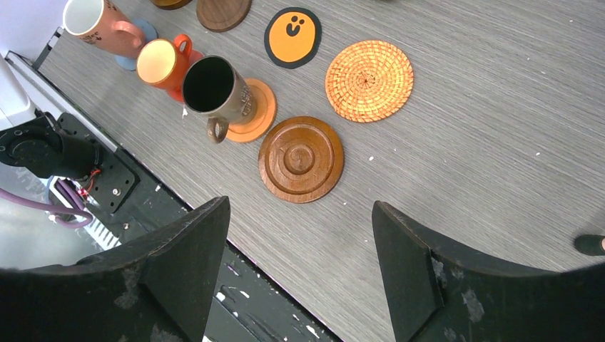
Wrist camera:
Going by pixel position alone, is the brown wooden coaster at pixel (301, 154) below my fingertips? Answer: no
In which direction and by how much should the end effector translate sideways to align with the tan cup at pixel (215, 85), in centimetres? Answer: left by 10.5 cm
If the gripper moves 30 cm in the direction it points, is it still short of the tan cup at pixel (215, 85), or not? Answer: no
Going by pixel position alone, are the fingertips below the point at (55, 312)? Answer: no
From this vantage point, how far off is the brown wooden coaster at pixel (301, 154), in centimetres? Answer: around 38.6 cm
